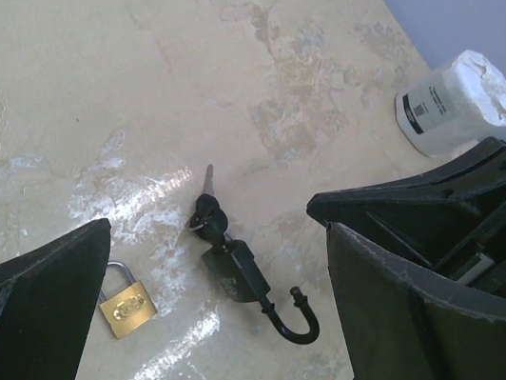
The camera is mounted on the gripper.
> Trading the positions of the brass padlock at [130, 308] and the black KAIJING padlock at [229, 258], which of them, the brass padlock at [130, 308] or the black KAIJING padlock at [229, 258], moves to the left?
the black KAIJING padlock
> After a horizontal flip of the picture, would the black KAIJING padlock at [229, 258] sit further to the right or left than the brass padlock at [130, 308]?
left
